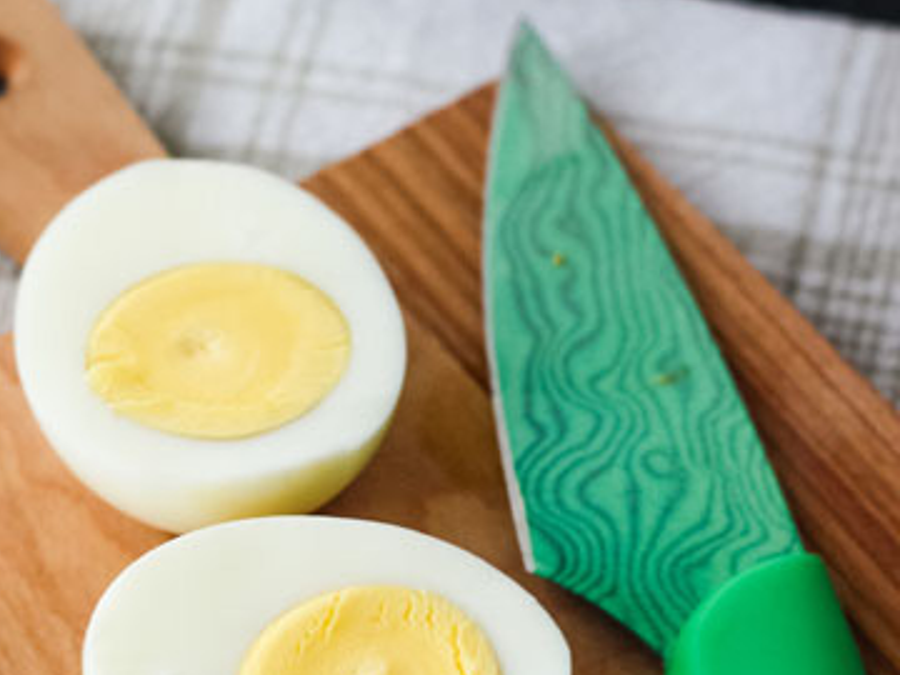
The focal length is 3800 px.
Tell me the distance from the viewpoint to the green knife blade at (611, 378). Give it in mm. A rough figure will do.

Around 428 mm.

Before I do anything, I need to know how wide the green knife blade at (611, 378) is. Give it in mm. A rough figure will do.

Around 26 mm.

